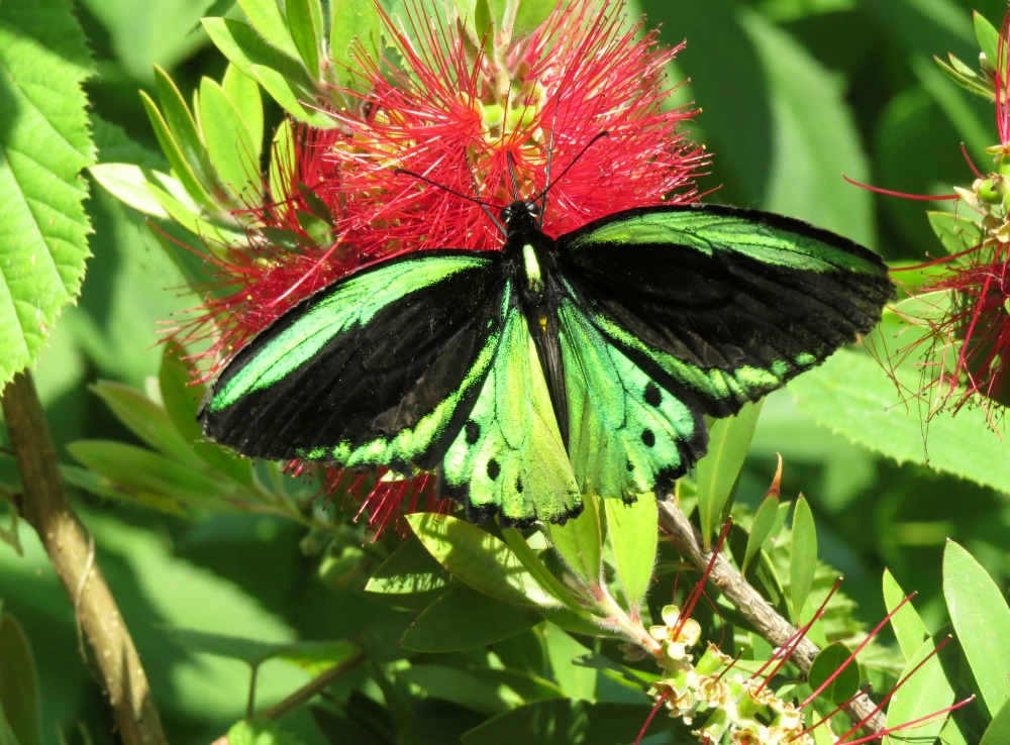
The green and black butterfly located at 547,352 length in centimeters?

My estimate is 13.0 cm.

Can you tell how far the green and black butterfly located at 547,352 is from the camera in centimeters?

Estimated at 32.8 cm.

